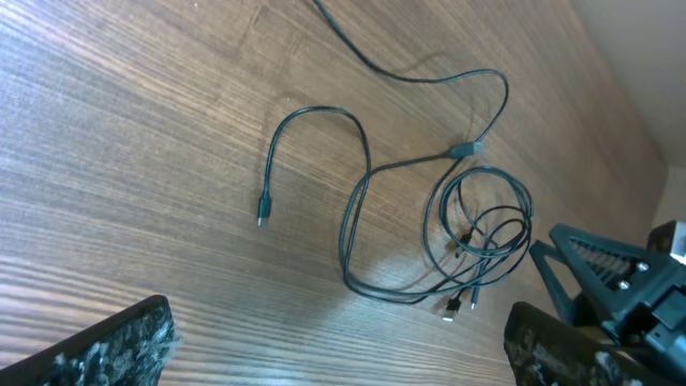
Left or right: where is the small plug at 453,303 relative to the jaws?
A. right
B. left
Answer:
A.
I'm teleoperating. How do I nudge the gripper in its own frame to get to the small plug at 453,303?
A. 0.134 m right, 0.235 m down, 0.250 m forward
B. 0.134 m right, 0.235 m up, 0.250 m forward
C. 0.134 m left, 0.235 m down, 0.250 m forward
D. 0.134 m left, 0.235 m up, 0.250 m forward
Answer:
A.
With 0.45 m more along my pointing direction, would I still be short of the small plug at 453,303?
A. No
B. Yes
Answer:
A.
